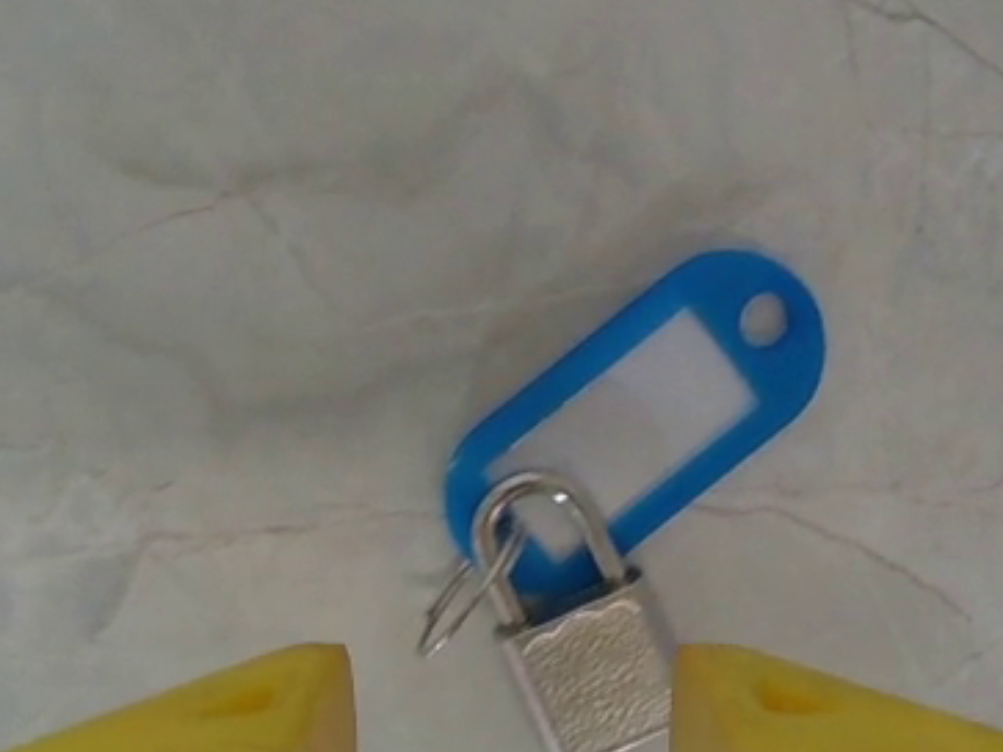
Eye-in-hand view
### Would the blue key tag near <689, 380> have a bigger row number than the padlock in an image array where row 0 is the top?
no

### If you covered the left half of this photo with your hand, would most of the blue key tag near <689, 380> still be visible?
yes

### Reading the picture as a north-up map, is the blue key tag near <689, 380> further south than the padlock?
no

